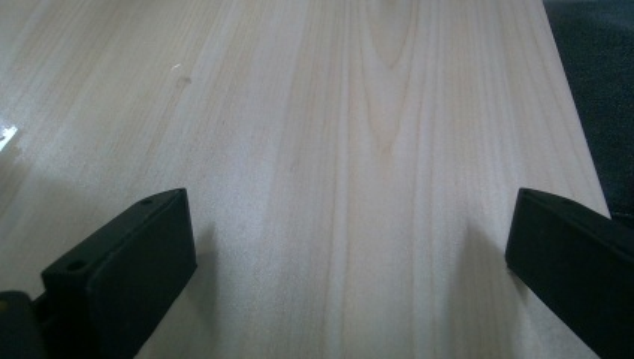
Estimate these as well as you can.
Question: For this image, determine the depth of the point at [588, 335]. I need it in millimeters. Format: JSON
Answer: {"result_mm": 62}

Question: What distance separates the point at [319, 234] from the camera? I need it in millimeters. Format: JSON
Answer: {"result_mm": 100}

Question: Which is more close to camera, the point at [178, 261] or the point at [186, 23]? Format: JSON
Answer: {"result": "point at [178, 261]"}

